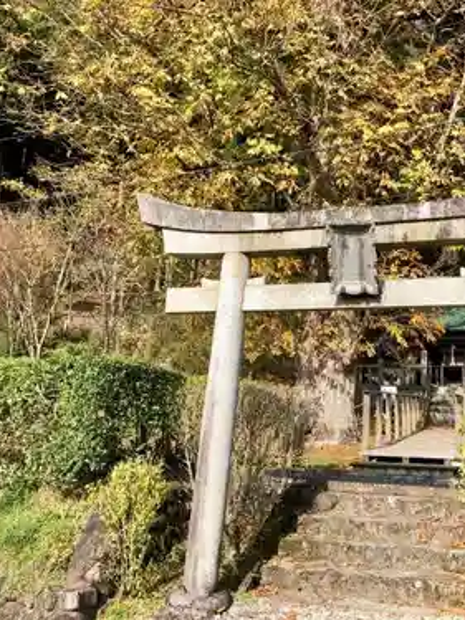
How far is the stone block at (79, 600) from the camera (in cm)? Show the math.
Edge pixels: (61, 602), (98, 596)
True span ≈ 32.6 cm
Apparent span = √((98 - 61)² + (602 - 596)²) = 37 px
Focal length ≈ 660 px
Depth = focal length · true span / apparent span = 660 · 32.6 / 37 = 581.5 cm
